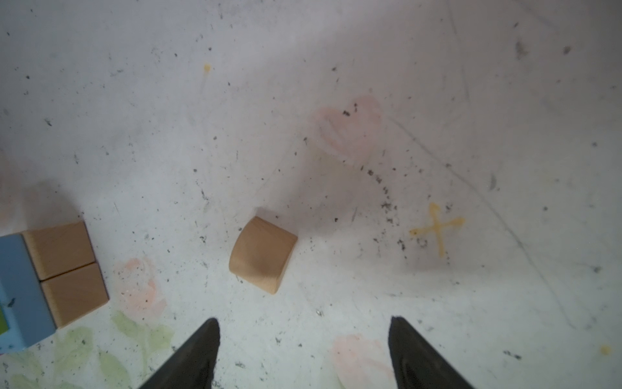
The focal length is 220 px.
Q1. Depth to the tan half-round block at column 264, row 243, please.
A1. 11.8 cm

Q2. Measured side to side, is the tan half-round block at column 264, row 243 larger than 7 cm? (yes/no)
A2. no

